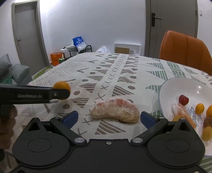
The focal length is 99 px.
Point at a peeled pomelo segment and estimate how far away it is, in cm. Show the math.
Location: (115, 110)
Opposite edges: (93, 106), (139, 111)
Apparent span = √((139 − 93)² + (111 − 106)²) = 46 px
True span ≈ 8.4 cm
Depth = focal length × true span ÷ apparent span = 99 × 8.4 ÷ 46 = 18.1 cm
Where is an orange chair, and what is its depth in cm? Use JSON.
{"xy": [184, 49], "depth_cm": 50.0}
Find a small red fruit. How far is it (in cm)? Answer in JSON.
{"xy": [183, 100], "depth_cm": 16.2}
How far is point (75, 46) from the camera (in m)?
1.680
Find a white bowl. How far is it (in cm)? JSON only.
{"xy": [171, 87], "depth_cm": 18.8}
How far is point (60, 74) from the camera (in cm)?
32.0
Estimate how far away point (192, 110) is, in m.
0.156
